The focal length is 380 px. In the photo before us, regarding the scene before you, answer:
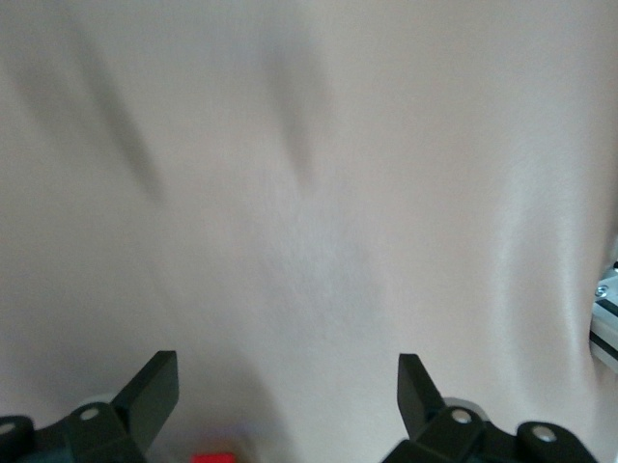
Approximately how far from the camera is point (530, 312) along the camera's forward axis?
0.312 m

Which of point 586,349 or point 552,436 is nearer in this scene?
point 552,436

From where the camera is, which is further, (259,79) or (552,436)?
(259,79)

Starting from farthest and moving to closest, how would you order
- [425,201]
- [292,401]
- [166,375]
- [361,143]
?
[292,401] → [425,201] → [361,143] → [166,375]

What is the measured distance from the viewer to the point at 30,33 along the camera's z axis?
0.188m

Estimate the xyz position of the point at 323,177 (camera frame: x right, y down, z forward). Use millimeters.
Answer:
(8, -37, 238)

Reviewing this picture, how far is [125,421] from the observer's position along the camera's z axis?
0.112 metres

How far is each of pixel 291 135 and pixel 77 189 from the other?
0.131 meters

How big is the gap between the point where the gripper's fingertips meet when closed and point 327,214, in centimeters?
11.6

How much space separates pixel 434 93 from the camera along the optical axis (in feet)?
0.737

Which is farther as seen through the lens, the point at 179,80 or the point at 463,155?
the point at 463,155

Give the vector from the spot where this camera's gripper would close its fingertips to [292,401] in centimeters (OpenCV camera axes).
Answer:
(-0.7, 8.0, 15.4)

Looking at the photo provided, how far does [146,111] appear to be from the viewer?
0.209 m

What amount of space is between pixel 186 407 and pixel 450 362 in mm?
225

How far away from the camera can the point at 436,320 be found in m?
0.301

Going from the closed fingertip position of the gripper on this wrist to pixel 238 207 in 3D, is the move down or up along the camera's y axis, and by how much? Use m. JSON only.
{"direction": "up", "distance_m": 0.080}

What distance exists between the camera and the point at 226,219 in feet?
0.790

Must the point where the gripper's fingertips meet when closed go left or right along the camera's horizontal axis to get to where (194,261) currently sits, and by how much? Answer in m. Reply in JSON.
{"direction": "left", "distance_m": 0.068}

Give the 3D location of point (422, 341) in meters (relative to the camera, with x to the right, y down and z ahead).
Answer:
(0.092, 0.088, 0.310)

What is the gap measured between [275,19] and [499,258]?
0.225m

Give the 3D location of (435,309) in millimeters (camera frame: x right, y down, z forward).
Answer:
(98, 58, 295)

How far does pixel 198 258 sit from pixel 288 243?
0.060 metres

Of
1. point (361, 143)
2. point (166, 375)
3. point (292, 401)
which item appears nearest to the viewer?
point (166, 375)

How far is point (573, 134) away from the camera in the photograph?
9.61 inches

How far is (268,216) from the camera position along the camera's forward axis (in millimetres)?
244

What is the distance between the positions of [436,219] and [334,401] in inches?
7.17

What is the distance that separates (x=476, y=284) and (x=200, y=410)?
24.4 cm
